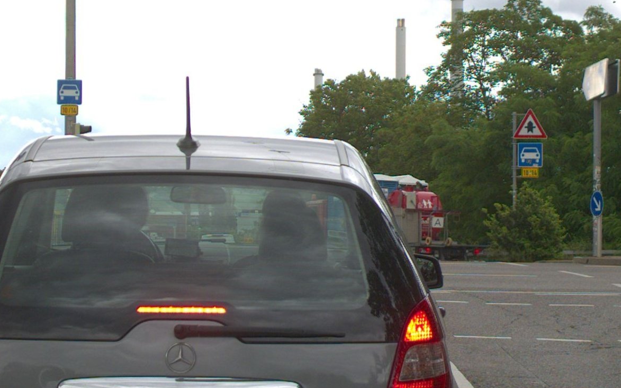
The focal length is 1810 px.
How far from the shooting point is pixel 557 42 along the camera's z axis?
72283 mm

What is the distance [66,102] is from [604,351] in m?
29.9

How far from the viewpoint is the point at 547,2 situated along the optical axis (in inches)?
2963

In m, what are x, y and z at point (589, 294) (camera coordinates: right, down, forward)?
(3.27, 1.17, 21.32)

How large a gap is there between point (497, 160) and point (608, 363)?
1888 inches

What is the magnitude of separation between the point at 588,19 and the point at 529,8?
9.48 feet

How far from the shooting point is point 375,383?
5121 mm

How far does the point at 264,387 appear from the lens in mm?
5052

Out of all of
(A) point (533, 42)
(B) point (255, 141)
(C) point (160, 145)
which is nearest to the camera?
(B) point (255, 141)

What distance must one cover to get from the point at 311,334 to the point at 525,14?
69223 mm

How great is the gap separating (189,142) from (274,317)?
32.8 inches

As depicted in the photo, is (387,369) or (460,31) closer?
(387,369)

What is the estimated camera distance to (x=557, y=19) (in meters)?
75.9

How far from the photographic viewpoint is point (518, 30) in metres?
73.9

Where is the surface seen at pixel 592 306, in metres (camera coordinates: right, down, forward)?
(3.05, 1.21, 19.73)

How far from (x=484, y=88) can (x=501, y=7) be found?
3.49m

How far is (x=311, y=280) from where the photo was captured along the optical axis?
5.20 meters

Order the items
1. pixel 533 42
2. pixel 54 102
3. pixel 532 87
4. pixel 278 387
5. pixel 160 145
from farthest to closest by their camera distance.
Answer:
pixel 533 42, pixel 532 87, pixel 54 102, pixel 160 145, pixel 278 387

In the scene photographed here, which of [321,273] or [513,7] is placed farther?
[513,7]

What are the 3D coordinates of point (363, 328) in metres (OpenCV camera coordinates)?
(0.15, 0.38, 5.20)

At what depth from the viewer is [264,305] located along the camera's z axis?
502cm

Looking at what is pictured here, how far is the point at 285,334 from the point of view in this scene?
17.3 feet

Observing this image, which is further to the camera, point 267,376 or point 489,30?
point 489,30
